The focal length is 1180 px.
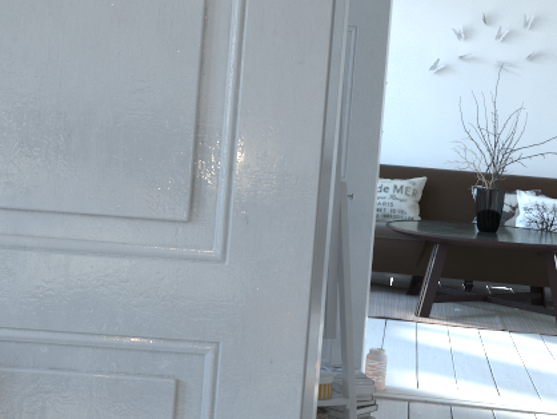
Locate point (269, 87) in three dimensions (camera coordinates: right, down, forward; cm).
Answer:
(-1, -17, 168)

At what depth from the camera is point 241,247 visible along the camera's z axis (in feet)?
5.57

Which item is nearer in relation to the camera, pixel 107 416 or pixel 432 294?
pixel 107 416

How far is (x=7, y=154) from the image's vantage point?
1673 mm

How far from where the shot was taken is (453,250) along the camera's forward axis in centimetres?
775

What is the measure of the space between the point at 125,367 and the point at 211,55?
46 cm

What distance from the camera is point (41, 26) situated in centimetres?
166

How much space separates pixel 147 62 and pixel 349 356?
251cm

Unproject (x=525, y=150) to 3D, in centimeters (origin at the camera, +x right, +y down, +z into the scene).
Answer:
(181, -44, 861)

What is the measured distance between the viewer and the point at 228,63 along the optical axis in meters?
1.68

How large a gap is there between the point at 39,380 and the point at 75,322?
98 mm

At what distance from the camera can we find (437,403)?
4.82 metres

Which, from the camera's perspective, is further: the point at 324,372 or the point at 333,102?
the point at 324,372

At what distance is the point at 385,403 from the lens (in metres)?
4.77

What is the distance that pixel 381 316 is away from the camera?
22.5 feet

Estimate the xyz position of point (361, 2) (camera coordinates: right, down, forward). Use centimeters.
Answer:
(33, -82, 464)

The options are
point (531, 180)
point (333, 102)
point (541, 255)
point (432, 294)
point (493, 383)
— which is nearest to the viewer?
point (333, 102)

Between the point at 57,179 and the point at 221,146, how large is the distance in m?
0.24

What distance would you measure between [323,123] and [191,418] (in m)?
0.46

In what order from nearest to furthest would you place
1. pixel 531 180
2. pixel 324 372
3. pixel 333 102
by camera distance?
pixel 333 102, pixel 324 372, pixel 531 180

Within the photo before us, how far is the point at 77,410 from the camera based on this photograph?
67.2 inches

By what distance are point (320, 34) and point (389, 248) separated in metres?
6.17
